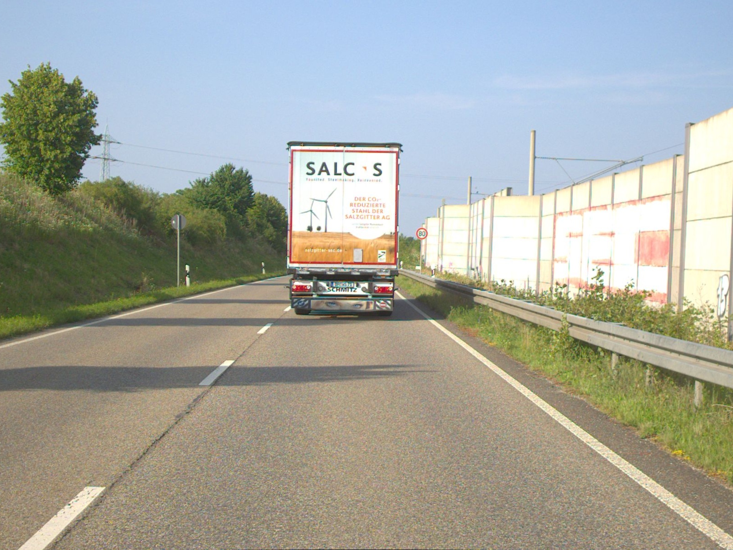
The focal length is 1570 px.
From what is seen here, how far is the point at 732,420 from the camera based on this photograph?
44.6 ft

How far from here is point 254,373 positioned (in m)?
19.5

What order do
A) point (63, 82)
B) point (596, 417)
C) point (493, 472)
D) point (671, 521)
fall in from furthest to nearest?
point (63, 82) > point (596, 417) > point (493, 472) > point (671, 521)

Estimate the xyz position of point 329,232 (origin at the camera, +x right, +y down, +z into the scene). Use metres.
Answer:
(-0.84, -0.94, 34.99)

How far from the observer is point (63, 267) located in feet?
161

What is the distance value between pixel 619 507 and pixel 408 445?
3.14 meters

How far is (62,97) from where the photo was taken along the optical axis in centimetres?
7104

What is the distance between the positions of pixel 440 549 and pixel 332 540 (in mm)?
591

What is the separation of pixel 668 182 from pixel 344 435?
34.5 metres

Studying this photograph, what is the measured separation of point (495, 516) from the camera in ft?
30.0

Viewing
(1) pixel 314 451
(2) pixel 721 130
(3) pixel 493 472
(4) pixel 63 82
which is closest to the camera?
(3) pixel 493 472

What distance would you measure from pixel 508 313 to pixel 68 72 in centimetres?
4368

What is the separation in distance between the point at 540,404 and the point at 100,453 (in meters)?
5.94

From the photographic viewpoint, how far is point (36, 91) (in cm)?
7201

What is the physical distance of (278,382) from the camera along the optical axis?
1820 cm

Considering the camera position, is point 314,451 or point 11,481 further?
point 314,451

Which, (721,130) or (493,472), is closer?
(493,472)

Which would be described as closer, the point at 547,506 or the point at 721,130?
the point at 547,506

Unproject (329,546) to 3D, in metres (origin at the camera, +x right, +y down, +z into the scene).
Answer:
(-0.19, 1.39, 8.09)

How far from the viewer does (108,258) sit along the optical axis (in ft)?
197

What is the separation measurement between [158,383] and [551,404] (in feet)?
14.8

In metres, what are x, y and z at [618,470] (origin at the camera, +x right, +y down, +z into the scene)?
(1.82, 1.40, 11.36)

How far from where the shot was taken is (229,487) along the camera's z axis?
33.1ft
